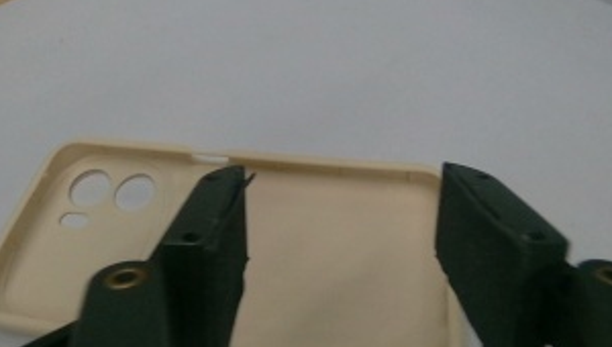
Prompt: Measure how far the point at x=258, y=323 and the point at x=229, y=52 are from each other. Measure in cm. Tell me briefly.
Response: It comes to 14.7cm.

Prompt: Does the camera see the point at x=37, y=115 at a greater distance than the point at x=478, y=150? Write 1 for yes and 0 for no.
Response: 1

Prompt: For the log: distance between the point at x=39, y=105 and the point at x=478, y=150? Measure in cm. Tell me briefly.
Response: Looks like 21.4cm.

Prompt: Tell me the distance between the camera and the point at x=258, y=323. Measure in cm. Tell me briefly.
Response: Depth: 14.7cm.

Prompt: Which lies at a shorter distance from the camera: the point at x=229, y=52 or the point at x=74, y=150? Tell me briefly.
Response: The point at x=74, y=150, it seems.

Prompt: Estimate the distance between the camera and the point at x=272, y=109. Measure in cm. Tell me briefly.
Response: Looks like 20.7cm.

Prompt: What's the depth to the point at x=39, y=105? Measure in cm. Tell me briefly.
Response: Its depth is about 22.4cm.

